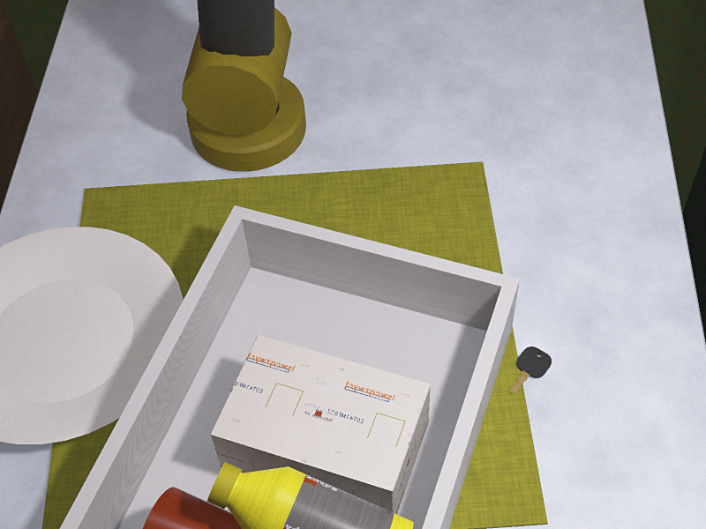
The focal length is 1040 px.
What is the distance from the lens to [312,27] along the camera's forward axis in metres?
1.186

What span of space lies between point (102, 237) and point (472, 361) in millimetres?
365

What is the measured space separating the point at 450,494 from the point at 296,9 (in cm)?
65.6

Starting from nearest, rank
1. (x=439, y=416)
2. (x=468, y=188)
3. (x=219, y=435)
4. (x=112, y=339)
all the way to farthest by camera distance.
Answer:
1. (x=219, y=435)
2. (x=439, y=416)
3. (x=112, y=339)
4. (x=468, y=188)

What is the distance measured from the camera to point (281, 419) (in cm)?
81.0

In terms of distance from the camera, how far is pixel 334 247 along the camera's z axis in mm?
908

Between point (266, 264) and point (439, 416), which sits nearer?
point (439, 416)

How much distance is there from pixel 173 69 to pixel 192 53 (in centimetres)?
16.2

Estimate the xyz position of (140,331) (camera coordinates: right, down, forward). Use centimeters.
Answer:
(-19.0, 6.0, 93.7)

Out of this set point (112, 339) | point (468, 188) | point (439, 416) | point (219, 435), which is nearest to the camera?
point (219, 435)

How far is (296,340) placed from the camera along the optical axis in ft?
3.048

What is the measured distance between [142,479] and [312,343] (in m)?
0.188

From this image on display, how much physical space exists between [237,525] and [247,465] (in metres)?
0.074

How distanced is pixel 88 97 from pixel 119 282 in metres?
0.265

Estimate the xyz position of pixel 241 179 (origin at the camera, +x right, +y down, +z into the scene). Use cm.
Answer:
(-11.2, -8.6, 104.9)

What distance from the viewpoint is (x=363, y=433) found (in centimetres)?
80.0

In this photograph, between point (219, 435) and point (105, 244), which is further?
point (105, 244)

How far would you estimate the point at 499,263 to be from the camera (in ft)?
3.202

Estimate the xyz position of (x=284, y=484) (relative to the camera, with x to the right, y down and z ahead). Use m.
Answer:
(-0.047, 0.151, 0.718)

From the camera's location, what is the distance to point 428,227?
3.294 ft

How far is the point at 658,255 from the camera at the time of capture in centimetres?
97.9

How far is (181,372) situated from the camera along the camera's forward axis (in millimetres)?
875

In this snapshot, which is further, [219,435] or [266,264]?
[266,264]
